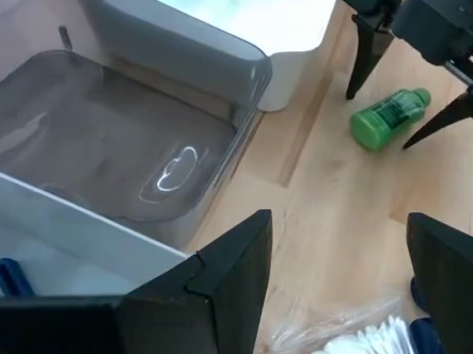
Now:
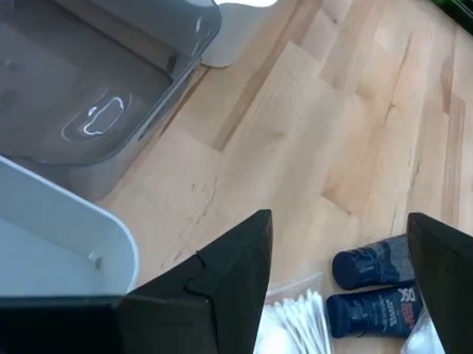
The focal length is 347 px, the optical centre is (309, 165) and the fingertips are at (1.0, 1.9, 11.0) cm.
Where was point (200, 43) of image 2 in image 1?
[255, 92]
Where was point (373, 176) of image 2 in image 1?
[439, 191]
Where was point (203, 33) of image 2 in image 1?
[256, 83]
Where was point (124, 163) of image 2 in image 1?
[202, 210]
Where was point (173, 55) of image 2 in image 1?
[232, 106]
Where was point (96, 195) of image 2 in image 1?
[182, 242]
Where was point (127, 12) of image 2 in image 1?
[190, 75]
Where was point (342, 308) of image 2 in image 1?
[427, 333]
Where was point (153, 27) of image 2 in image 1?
[213, 85]
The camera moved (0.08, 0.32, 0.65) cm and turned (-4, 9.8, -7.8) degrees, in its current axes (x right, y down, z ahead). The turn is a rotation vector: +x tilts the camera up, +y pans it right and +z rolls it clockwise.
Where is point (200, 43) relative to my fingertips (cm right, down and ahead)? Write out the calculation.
Same point in image 1: (255, 92)
Lens distortion: small
Corrected for the turn = (255, 92) rotated by (4, -9.8, 7.8) degrees = (203, 51)
Parallax in y = 51 - 43 = 8 px, too small to triangulate
Depth ≈ 23.2 cm
Right of the camera ≈ -7.4 cm
Down from the camera ≈ -8.3 cm
Offset = (right, down, depth) - fingertips = (-7.4, -8.3, 23.2) - (1.0, 1.9, 11.0) = (-8.4, -10.2, 12.2) cm
Between the fingers? no
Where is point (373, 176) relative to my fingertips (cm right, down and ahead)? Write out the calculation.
Same point in image 1: (439, 191)
Lens distortion: small
Corrected for the turn = (439, 191) rotated by (4, -9.8, 7.8) degrees = (372, 179)
Parallax in y = 179 - 176 = 3 px, too small to triangulate
Depth ≈ 33.6 cm
Right of the camera = (x - centre x) × depth / focal length = (373 - 309) × 33.6 / 347 = 6.2 cm
Down from the camera = (y - centre y) × depth / focal length = (176 - 165) × 33.6 / 347 = 1.1 cm
Offset = (right, down, depth) - fingertips = (6.2, 1.1, 33.6) - (1.0, 1.9, 11.0) = (5.2, -0.8, 22.6) cm
Between the fingers? no
